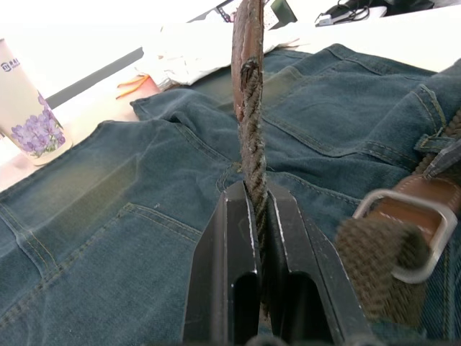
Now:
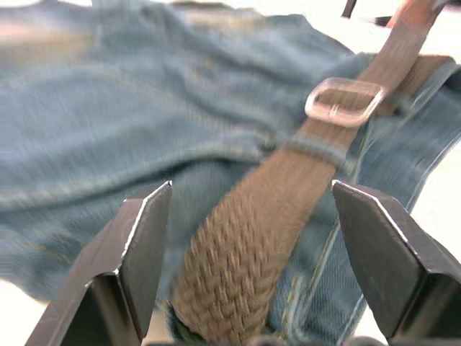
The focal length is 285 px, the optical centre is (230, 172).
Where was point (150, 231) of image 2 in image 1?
on the gripper
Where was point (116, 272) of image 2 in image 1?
on the gripper
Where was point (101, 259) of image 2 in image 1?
on the gripper
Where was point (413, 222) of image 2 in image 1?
on the gripper
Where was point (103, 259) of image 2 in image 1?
on the gripper
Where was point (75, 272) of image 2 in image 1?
on the gripper
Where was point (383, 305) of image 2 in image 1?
on the gripper
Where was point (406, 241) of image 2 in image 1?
on the gripper
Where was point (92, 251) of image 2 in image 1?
on the gripper
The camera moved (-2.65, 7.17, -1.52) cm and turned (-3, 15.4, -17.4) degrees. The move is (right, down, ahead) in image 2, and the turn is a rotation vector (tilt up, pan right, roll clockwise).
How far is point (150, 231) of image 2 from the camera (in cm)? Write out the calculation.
Same point in image 1: it moves with the camera, so can't triangulate
Estimated depth ≈ 7.6 cm
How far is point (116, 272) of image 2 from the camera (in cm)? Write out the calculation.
Same point in image 1: it moves with the camera, so can't triangulate
Estimated depth ≈ 6.0 cm
